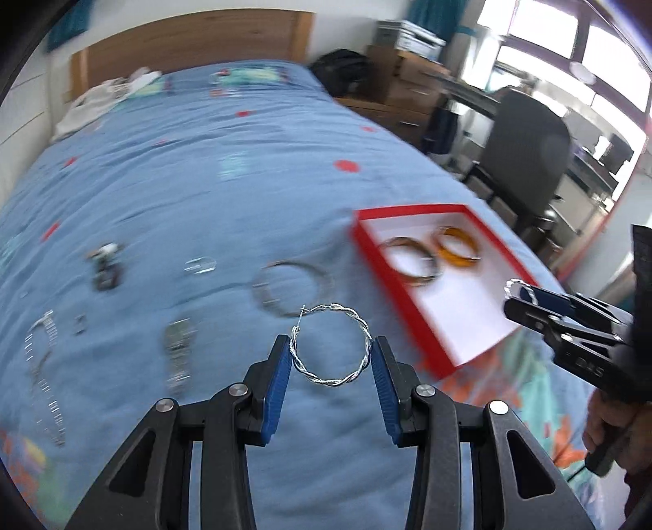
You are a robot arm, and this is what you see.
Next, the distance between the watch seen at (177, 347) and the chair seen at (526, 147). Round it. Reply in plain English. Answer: Roughly 47 inches in a straight line.
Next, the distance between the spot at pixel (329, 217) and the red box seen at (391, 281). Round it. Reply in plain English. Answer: Roughly 5 inches in a straight line.
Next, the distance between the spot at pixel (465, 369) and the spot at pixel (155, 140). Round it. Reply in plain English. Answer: Roughly 27 inches in a straight line.
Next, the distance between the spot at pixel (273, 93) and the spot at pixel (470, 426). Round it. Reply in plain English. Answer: Roughly 43 inches in a straight line.
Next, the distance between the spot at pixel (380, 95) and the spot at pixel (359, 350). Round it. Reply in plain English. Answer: Roughly 68 inches in a straight line.
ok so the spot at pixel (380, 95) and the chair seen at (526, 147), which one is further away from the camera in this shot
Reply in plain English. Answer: It would be the spot at pixel (380, 95).
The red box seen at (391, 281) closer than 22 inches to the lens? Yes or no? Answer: yes
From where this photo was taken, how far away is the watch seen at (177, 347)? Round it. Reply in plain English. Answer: The camera is 7 inches from the watch seen at (177, 347).
